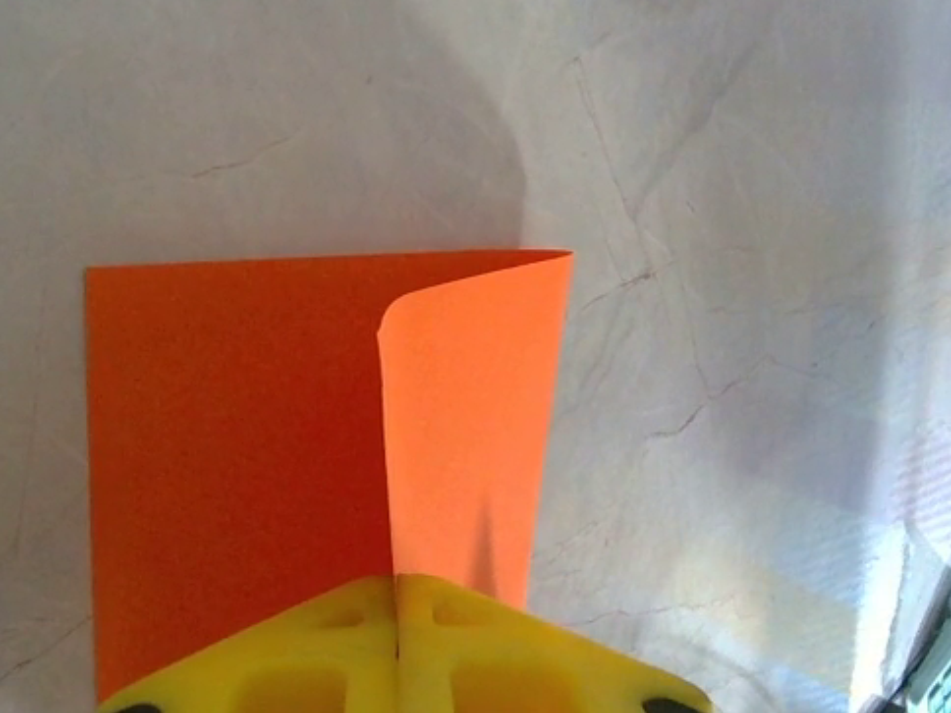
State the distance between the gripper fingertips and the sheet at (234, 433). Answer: 0.038 metres
